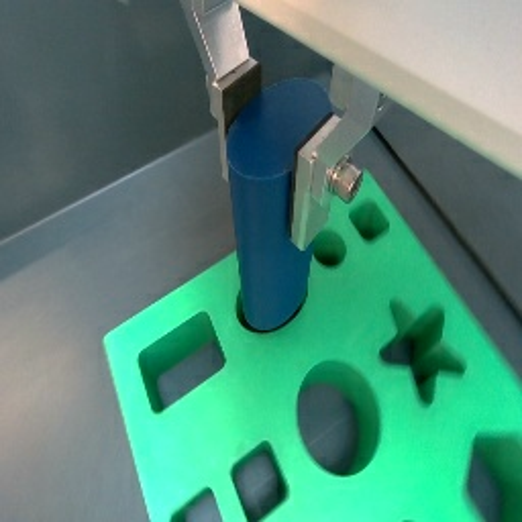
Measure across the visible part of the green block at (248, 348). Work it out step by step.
True size: about 26.6 cm
Edges: (107, 348), (494, 348)
Apparent size = 494 - 107 = 387 px
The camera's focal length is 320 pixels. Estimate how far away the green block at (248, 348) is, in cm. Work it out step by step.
Depth = focal length * true size / apparent size = 320 * 26.6 / 387 = 22.0 cm
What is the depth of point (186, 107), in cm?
33.0
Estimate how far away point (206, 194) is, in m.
0.328
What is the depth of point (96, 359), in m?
0.264
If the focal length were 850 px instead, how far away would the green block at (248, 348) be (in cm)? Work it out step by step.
Depth = focal length * true size / apparent size = 850 * 26.6 / 387 = 58.4 cm
